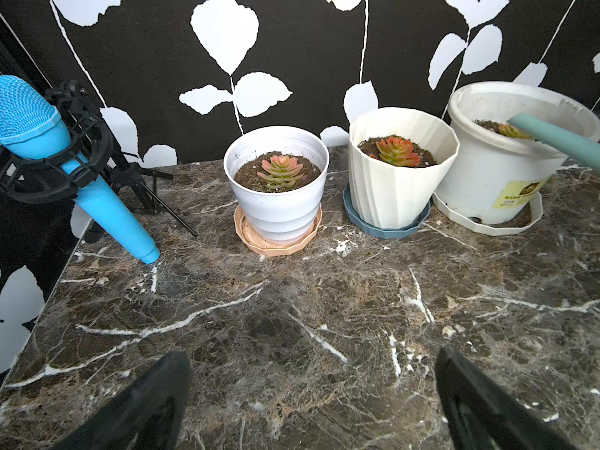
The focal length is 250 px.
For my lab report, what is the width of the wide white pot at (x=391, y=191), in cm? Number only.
11.7
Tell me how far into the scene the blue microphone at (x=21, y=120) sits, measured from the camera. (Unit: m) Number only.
0.201
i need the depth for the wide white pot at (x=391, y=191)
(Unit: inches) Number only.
12.2
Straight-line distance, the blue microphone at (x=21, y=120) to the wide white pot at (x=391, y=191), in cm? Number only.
34.9
